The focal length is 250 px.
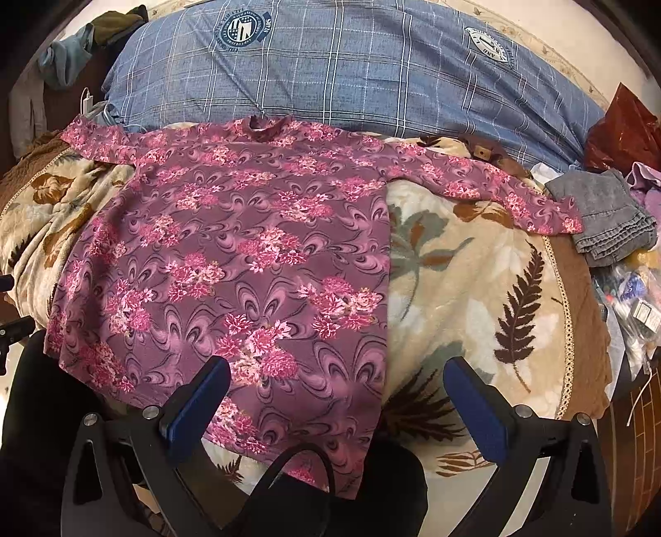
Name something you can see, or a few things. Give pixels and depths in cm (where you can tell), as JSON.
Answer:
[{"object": "blue plaid pillow", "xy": [331, 74], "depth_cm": 40.3}, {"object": "red bag", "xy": [624, 132]}]

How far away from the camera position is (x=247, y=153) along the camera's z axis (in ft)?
1.169

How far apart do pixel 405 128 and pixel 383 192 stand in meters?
0.268

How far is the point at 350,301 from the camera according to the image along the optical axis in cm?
21.1

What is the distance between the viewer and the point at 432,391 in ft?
0.624

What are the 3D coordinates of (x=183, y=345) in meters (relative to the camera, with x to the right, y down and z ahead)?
(-0.130, 0.056, 0.188)

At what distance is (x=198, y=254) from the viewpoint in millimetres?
235

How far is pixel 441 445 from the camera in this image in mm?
187

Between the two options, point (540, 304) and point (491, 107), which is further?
point (491, 107)

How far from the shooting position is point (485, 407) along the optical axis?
0.227ft

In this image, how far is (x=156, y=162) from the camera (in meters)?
0.331

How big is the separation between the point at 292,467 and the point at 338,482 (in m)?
0.038

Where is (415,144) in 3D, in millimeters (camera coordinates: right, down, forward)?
(167, -276, 441)

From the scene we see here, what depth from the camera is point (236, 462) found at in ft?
0.530

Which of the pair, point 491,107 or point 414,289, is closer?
point 414,289

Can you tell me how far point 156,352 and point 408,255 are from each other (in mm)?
260

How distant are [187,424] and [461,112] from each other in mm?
619
